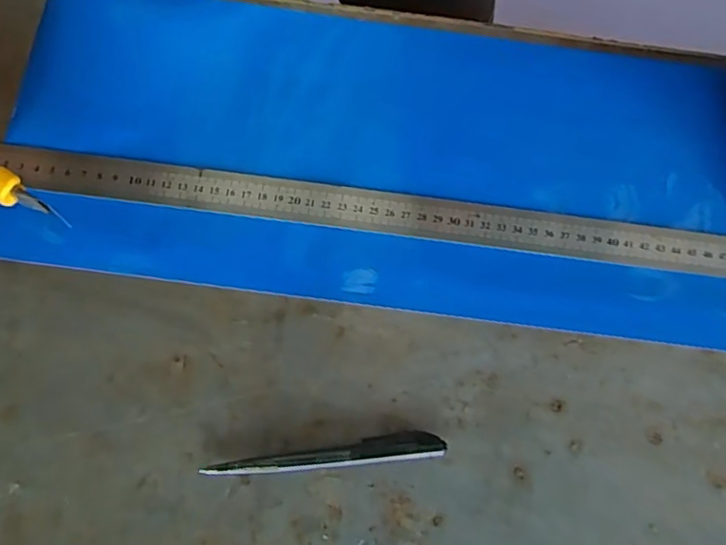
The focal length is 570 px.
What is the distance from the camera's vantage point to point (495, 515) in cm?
32.1

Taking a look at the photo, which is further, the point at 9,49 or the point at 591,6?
the point at 591,6

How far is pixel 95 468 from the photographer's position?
0.984 ft

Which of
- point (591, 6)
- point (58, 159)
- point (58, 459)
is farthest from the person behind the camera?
point (591, 6)

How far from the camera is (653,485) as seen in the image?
1.093 feet

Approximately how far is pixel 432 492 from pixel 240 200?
0.666 ft

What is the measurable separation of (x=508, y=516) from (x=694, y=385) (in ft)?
0.45

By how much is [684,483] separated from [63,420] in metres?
0.35

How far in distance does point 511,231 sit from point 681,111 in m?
0.16

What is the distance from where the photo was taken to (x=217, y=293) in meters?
0.33

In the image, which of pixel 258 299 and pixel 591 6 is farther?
pixel 591 6

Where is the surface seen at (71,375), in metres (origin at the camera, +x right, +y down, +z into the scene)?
(-0.164, 0.058, 0.312)

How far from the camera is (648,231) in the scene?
384 millimetres

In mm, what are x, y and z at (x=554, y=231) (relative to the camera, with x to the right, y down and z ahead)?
(119, -26, 369)

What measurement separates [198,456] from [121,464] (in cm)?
4.2

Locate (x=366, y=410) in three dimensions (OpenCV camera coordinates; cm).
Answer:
(0.2, 7.8, 32.7)

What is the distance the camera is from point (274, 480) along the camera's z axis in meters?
0.31

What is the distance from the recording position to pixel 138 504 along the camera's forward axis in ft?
0.98

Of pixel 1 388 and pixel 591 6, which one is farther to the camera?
pixel 591 6

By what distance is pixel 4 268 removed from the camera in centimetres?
32.4

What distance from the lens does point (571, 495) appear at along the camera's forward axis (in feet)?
1.07

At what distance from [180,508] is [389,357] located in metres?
0.14

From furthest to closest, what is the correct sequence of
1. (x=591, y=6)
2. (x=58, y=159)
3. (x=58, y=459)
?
(x=591, y=6), (x=58, y=159), (x=58, y=459)
